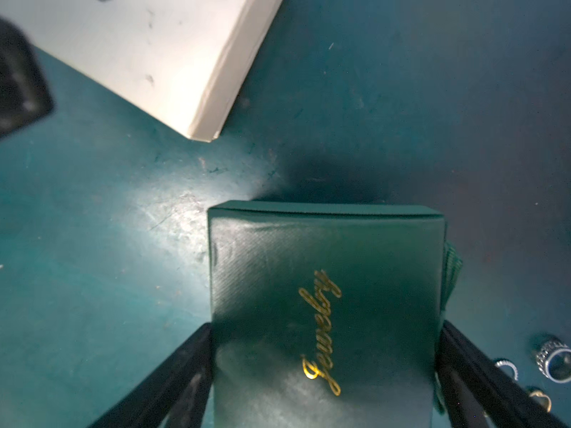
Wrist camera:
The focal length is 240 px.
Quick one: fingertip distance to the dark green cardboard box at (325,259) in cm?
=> 4
